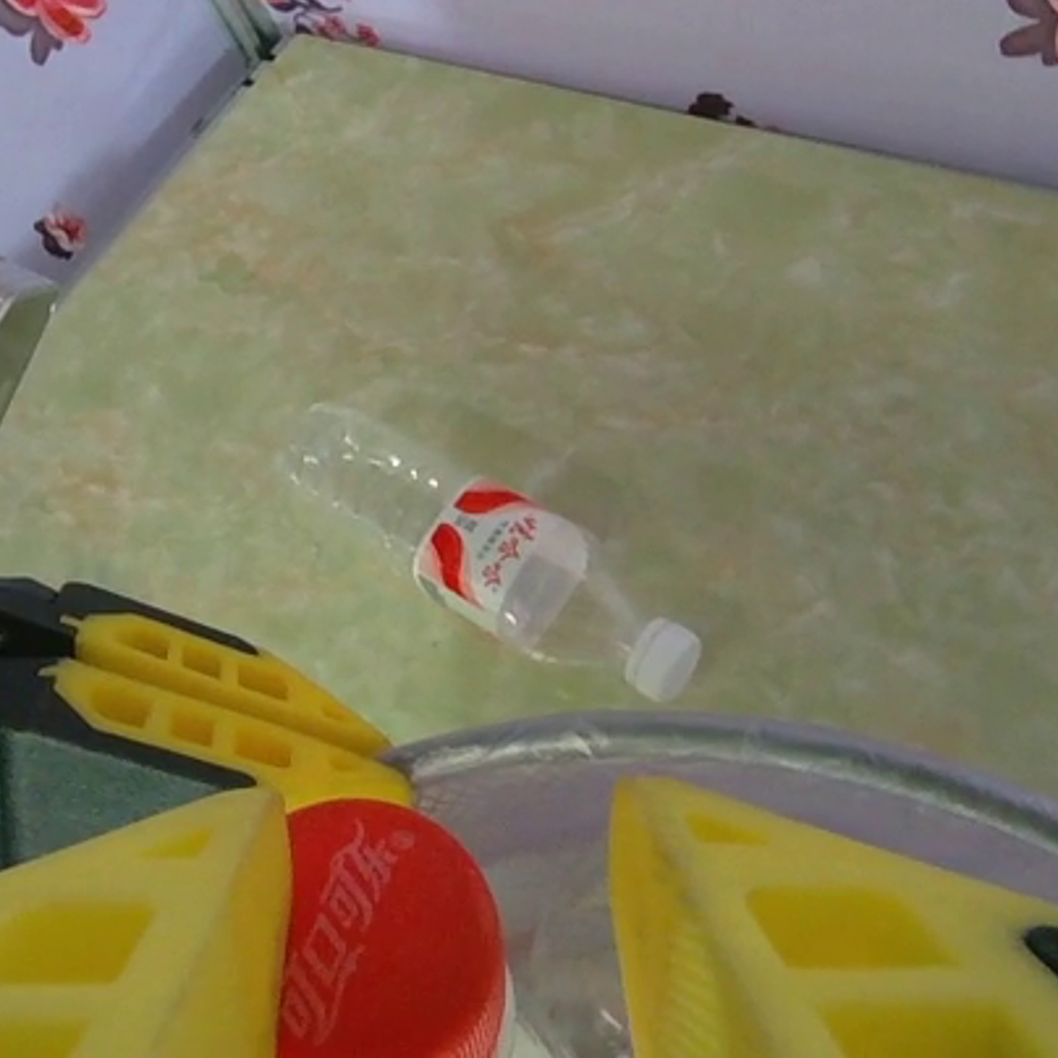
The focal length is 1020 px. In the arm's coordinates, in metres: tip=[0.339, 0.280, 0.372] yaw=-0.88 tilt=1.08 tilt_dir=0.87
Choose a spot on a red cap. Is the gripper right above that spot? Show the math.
Red cap: pixel (373, 941)
Where the gripper would land: (487, 859)
Gap right in the picture ≈ -0.009 m
Gap up in the picture ≈ -0.008 m
Picture right, in the arm's axes = (cos(yaw), sin(yaw)) = (cos(-0.88), sin(-0.88)) = (0.637, -0.771)
Picture up, in the arm's axes = (-sin(yaw), cos(yaw)) = (0.771, 0.637)
Move = gap right × picture right + gap up × picture up = -0.009 × (0.637, -0.771) + (-0.008) × (0.771, 0.637) = (-0.012, 0.002) m
Goal = tip + move = (0.339, 0.280) + (-0.012, 0.002) = (0.327, 0.282) m
Distance to move = √((-0.012)² + 0.002²) = 0.012 m
Lined up (within 0.02 m)? 0.012 < 0.02, so yes
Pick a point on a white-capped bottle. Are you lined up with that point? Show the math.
White-capped bottle: pixel (488, 561)
Where the gripper would land: (487, 859)
Gap right in the picture ≈ -0.074 m
Gap up in the picture ≈ 0.184 m
Picture right, in the arm's axes = (cos(yaw), sin(yaw)) = (cos(-0.88), sin(-0.88)) = (0.637, -0.771)
Picture up, in the arm's axes = (-sin(yaw), cos(yaw)) = (0.771, 0.637)
Move = gap right × picture right + gap up × picture up = -0.074 × (0.637, -0.771) + 0.184 × (0.771, 0.637) = (0.095, 0.174) m
Goal = tip + move = (0.339, 0.280) + (0.095, 0.174) = (0.434, 0.454) m
Distance to move = √(0.095² + 0.174²) = 0.198 m
Lined up (within 0.02 m)? 0.198 ≥ 0.02, so no
